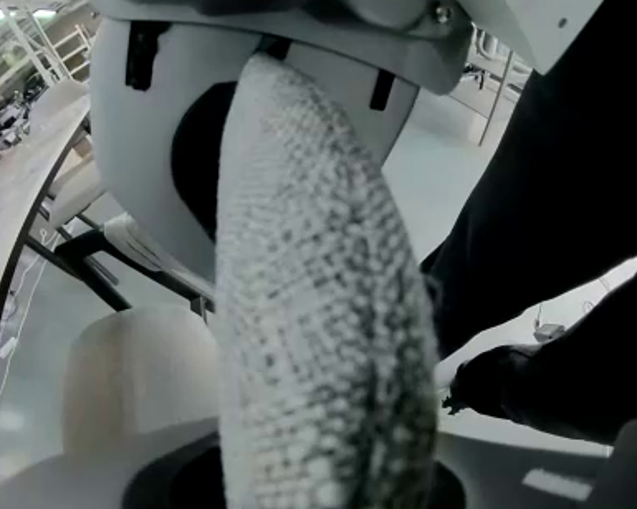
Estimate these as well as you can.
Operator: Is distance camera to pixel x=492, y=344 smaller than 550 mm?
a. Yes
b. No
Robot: b. No
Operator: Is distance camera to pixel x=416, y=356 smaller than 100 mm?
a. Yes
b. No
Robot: a. Yes
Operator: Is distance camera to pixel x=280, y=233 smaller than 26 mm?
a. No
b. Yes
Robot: a. No
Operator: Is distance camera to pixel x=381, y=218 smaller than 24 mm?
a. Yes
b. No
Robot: b. No
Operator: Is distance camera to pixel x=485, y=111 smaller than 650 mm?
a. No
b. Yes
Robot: a. No
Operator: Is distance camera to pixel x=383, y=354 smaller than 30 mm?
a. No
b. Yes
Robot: a. No
